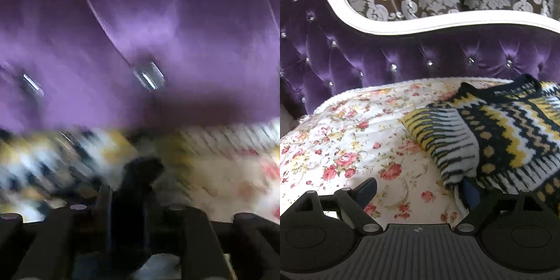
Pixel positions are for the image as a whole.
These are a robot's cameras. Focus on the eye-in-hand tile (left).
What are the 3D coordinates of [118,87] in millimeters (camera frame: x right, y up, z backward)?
(-15, 35, -211)

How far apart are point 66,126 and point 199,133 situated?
99mm

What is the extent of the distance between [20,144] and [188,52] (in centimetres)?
14.3

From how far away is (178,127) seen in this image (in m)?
0.218

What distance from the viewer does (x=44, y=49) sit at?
0.665ft

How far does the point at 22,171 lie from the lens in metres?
0.215

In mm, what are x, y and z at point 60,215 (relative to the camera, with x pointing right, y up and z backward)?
(-24, -23, -91)

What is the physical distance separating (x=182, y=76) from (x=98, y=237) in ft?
0.444

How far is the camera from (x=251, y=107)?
0.667 ft

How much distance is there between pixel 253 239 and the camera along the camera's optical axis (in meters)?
0.076

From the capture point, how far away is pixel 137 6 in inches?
6.98

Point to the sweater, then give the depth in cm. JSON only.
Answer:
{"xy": [19, 169], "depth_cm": 21.7}

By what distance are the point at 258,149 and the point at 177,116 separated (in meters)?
0.060

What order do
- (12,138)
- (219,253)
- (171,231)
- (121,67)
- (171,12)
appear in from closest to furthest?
(219,253) < (171,231) < (171,12) < (121,67) < (12,138)

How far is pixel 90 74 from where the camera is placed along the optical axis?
20.8 cm

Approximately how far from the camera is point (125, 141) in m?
0.211

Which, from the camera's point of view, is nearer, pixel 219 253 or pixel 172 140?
pixel 219 253
